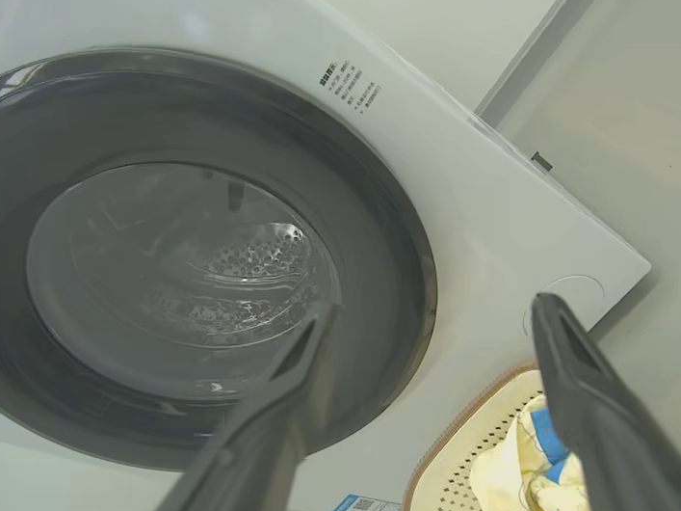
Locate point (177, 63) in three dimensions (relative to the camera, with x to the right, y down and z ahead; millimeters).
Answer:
(-114, -137, 370)

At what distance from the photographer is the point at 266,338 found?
60.1 cm

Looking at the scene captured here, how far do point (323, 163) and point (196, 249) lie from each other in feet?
0.644

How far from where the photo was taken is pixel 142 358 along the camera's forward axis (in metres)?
0.594

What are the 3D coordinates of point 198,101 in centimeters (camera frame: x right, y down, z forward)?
(-10.3, -11.4, 38.3)

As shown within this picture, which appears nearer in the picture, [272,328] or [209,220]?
[209,220]

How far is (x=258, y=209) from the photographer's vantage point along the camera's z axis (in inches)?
19.78

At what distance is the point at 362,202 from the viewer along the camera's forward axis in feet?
1.408

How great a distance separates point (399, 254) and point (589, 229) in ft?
0.736

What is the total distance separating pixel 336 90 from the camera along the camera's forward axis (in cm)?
41.3

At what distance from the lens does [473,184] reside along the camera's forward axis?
46.1 centimetres

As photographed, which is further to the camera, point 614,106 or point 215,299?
point 614,106

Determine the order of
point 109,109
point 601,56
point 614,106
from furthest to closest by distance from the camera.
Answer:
point 601,56 → point 614,106 → point 109,109

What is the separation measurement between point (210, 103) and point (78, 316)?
0.297 m

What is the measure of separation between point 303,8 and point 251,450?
1.226 feet

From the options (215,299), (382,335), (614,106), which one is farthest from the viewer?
(614,106)

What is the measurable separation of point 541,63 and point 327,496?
1.001 m

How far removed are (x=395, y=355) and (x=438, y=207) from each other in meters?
0.169

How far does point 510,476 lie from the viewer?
0.461 metres

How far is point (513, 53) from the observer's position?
1.016 m

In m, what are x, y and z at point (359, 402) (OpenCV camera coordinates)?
(0.023, 0.170, 0.564)

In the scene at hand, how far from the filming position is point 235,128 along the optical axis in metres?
0.398

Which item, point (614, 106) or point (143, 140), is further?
point (614, 106)
